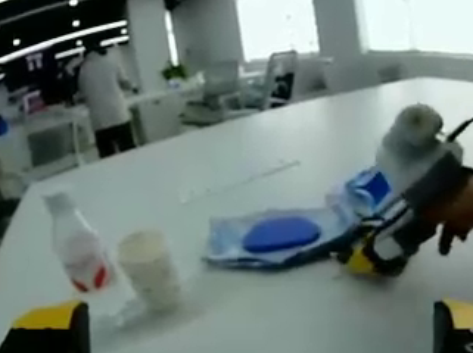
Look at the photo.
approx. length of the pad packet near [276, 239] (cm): 21.8
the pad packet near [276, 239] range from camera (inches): 16.8
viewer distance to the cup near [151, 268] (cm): 30.9
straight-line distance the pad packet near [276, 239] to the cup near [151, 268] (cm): 18.3
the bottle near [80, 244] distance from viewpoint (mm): 276
